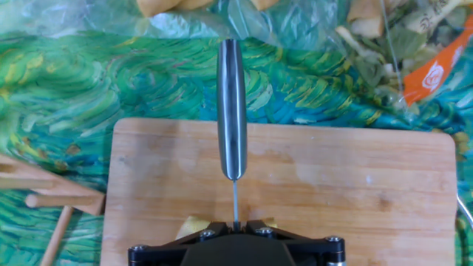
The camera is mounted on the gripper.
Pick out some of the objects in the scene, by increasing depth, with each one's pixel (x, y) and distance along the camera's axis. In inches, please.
- plastic bag of vegetables: [404, 50], 11.7 in
- wooden cutting board: [390, 195], 12.4 in
- wooden rack: [52, 189], 12.8 in
- clear plastic bag: [299, 24], 13.7 in

